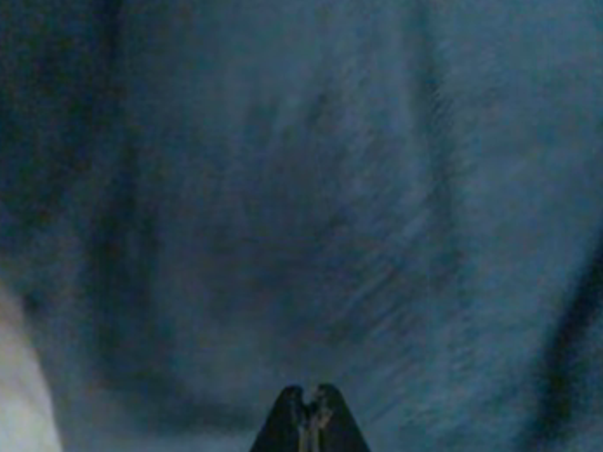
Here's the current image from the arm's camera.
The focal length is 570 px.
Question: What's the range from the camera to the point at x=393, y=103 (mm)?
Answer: 222

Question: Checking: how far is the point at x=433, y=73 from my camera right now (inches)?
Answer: 8.8

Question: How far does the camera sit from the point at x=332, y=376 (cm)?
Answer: 20.6

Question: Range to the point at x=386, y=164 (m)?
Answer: 0.218

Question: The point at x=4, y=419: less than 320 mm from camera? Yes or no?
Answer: yes

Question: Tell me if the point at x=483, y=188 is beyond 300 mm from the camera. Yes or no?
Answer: no

